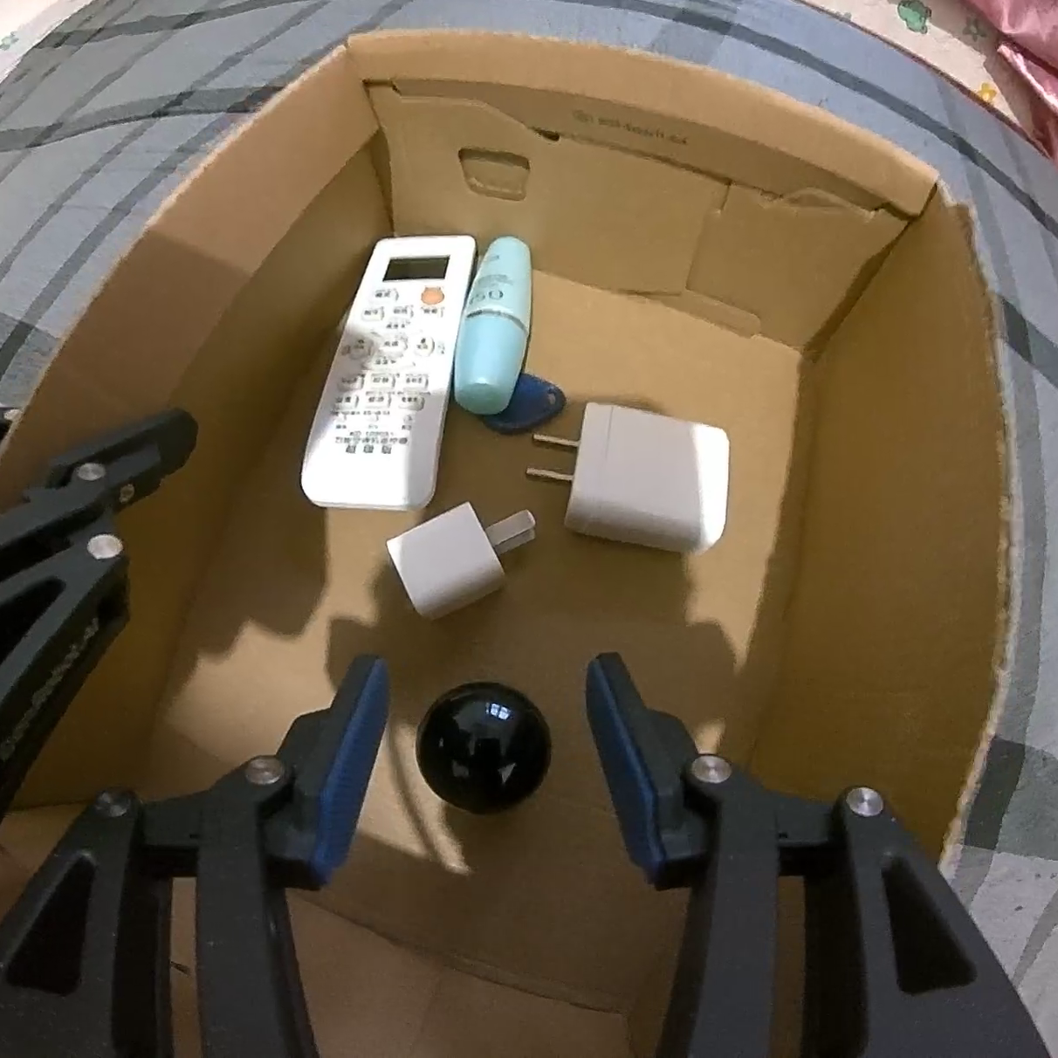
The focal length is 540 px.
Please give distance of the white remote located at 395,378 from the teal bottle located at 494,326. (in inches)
Best guess: 1.6in.
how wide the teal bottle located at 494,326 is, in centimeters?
Maybe 2.6cm.
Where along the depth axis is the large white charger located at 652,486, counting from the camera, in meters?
About 0.162m.
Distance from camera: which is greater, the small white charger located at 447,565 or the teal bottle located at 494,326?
I'd go with the teal bottle.
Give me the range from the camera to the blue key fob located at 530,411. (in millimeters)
196mm.
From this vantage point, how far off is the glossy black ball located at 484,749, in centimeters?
The camera is 12.8cm from the glossy black ball located at 484,749.
